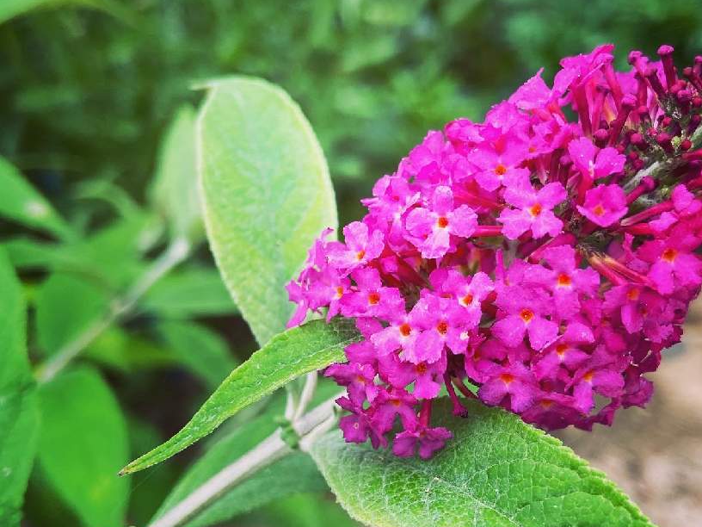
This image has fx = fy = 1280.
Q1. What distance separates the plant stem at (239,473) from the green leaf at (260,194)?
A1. 5.8 cm

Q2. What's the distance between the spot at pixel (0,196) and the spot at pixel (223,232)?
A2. My estimate is 13.0 cm.

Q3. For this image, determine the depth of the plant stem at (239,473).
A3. Around 25.0 cm.

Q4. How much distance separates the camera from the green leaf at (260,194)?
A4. It's 26.9 cm away.

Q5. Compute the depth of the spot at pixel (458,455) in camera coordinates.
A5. Maybe 22.3 cm.

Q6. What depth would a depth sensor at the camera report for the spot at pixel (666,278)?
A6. The spot at pixel (666,278) sits about 21.2 cm away.

